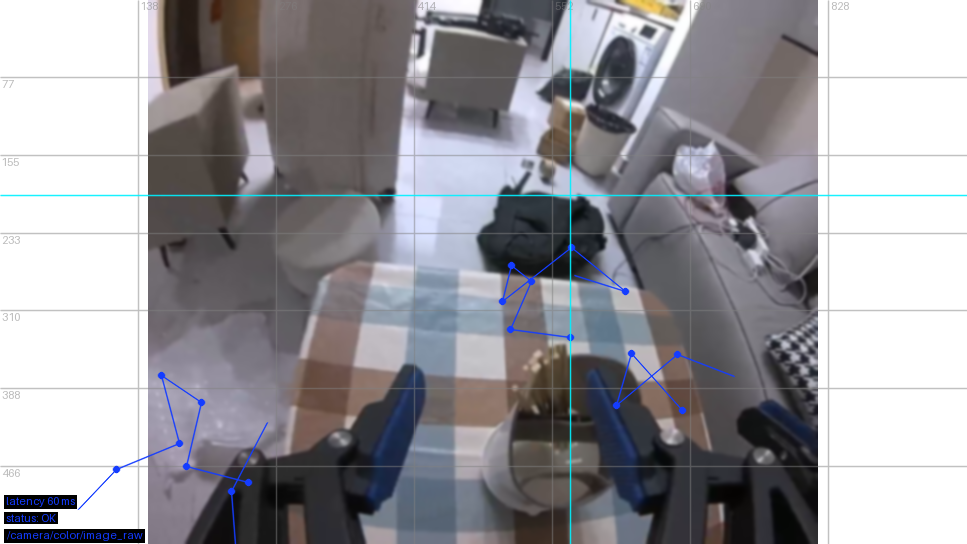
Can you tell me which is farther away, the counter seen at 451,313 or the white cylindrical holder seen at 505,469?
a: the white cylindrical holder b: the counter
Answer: b: the counter
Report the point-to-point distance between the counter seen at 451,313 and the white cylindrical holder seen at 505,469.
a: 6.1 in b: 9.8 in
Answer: b: 9.8 in
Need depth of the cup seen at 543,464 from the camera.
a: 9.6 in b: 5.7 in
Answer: a: 9.6 in
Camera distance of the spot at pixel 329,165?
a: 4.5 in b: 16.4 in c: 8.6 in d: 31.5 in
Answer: d: 31.5 in
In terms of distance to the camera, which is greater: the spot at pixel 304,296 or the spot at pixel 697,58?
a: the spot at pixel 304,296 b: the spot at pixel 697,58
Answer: b: the spot at pixel 697,58
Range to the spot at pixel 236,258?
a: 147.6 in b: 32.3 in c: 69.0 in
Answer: b: 32.3 in
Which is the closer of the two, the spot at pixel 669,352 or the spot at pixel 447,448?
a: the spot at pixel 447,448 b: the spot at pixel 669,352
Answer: a: the spot at pixel 447,448
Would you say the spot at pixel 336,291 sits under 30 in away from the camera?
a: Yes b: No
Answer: a: Yes
